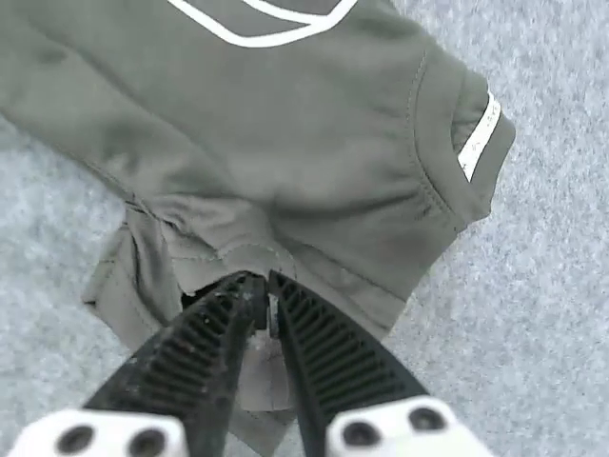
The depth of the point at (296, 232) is 0.189 m.
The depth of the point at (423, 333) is 0.236 m.
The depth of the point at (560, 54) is 0.266 m.
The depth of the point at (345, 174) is 0.189 m.
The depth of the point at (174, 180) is 0.170 m.
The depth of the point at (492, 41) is 0.245 m.
